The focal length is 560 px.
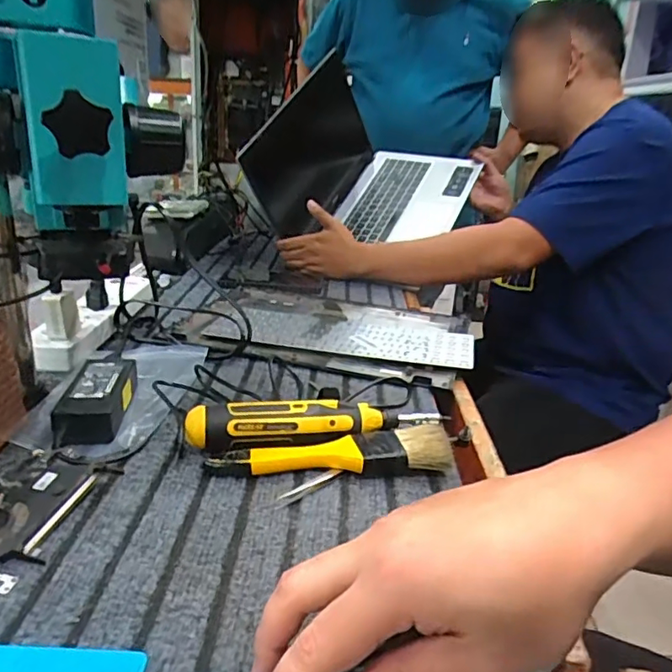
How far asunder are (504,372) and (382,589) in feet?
3.06

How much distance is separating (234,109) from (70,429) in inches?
43.86

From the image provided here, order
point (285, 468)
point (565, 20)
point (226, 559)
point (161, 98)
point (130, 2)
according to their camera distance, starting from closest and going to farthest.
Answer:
point (226, 559) → point (285, 468) → point (130, 2) → point (565, 20) → point (161, 98)

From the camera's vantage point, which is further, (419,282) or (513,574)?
(419,282)

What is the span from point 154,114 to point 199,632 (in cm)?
34.0

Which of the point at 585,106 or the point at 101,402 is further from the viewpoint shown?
the point at 585,106

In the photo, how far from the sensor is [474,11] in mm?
1297

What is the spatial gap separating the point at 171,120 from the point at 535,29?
901mm

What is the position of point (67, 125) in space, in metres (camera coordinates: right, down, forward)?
(-0.155, -0.121, 0.320)

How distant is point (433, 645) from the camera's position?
0.23 m

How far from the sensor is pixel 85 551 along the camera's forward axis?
351 mm

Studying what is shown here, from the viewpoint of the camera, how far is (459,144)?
1.61 m

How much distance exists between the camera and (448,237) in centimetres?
88.8

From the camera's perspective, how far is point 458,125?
1533mm

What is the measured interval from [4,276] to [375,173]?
2.825ft

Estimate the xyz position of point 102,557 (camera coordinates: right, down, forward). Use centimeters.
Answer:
(-14.6, 13.8, 34.7)

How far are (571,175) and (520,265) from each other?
6.60 inches

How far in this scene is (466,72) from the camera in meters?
1.41

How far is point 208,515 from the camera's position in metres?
0.39

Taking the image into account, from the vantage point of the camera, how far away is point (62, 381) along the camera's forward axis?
555mm

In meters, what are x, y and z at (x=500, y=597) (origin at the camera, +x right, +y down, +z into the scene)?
(0.064, 0.102, 0.217)

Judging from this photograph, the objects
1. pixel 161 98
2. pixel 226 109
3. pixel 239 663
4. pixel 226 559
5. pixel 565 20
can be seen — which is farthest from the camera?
pixel 161 98

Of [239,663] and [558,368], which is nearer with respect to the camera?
[239,663]
